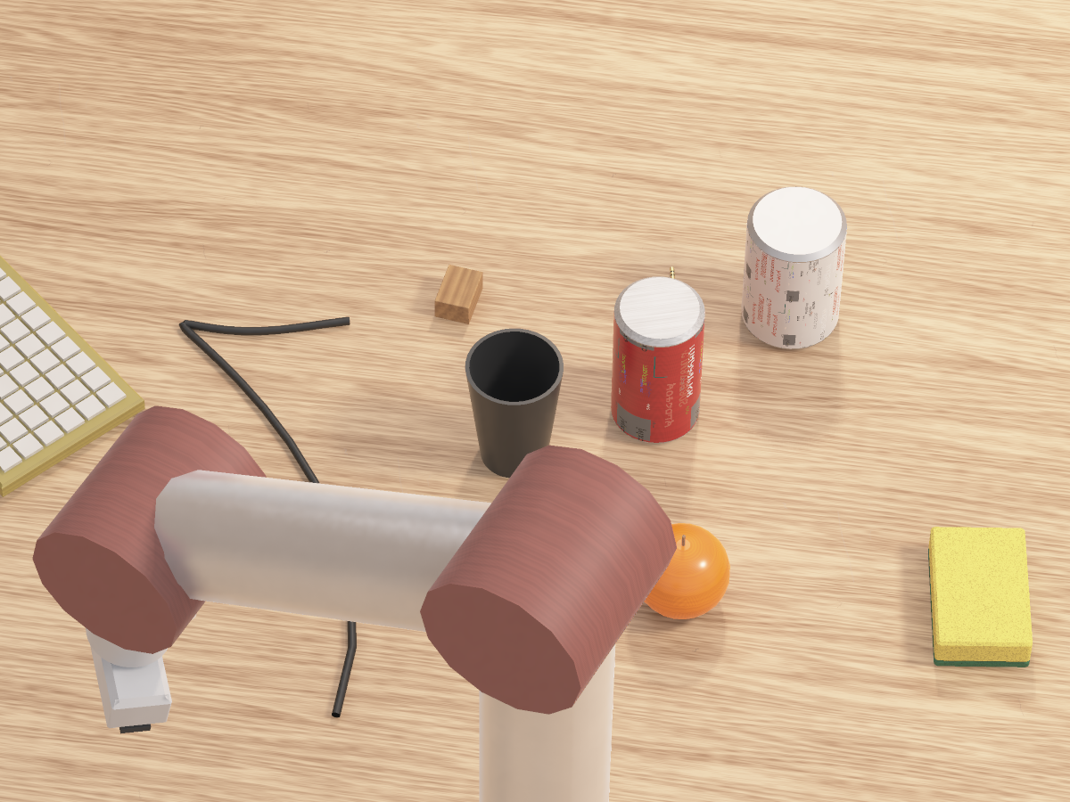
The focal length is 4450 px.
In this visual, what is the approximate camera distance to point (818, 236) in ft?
10.775

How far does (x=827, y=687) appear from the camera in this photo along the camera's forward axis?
10.391ft

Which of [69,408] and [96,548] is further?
[69,408]

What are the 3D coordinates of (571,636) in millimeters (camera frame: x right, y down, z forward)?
(20, 133, 2517)

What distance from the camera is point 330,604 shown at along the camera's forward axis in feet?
8.706

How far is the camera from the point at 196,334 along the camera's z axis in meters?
3.357

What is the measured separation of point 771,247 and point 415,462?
1.006 ft

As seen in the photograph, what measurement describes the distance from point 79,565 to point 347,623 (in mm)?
469

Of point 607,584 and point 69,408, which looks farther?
point 69,408

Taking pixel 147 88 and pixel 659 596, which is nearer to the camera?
pixel 659 596

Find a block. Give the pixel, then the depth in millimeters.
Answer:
(458, 294), 3365 millimeters

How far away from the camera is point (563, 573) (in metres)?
2.524

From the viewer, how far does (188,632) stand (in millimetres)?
3194

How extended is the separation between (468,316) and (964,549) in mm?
428

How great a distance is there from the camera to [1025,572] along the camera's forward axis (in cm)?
319.6

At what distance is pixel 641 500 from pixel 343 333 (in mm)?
835

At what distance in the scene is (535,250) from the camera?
341.8 centimetres

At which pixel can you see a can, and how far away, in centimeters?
(794, 267), 327.9 centimeters

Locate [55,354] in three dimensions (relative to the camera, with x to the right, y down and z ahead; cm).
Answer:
(-35.9, -3.5, 333.4)
